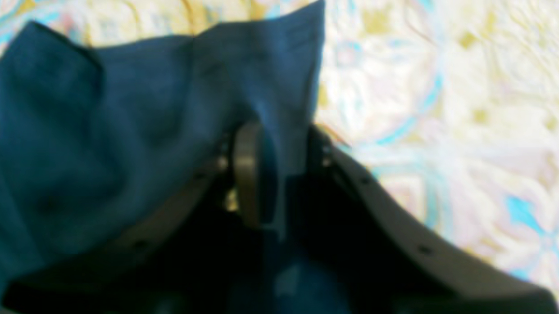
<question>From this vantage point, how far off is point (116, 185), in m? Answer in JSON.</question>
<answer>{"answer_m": 0.111}</answer>
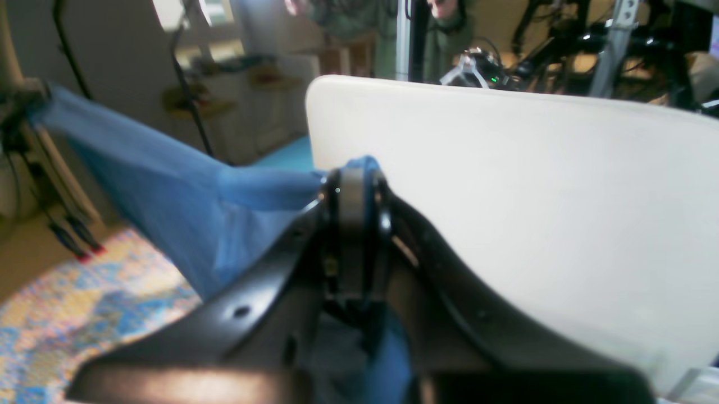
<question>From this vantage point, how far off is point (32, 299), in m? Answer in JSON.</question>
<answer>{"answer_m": 0.714}</answer>
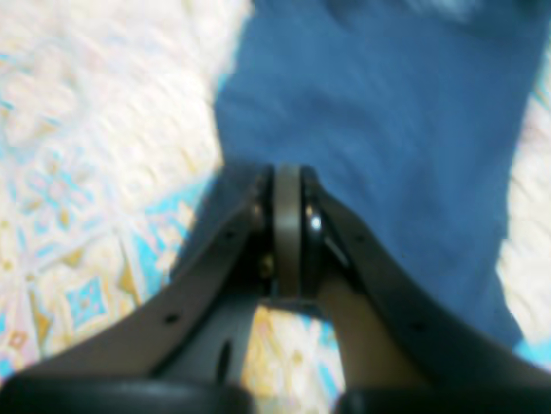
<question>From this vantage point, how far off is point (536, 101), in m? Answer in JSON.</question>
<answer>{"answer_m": 0.177}</answer>
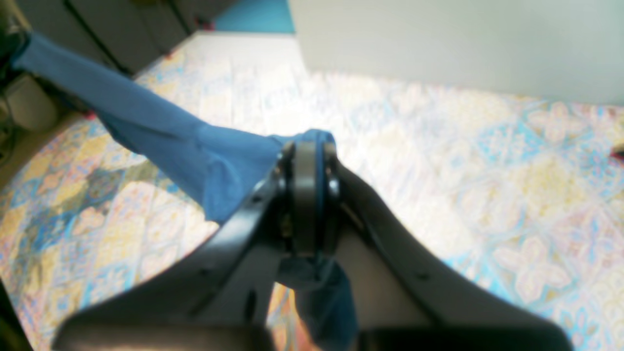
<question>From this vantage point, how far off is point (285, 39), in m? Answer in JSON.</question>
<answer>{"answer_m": 0.839}</answer>
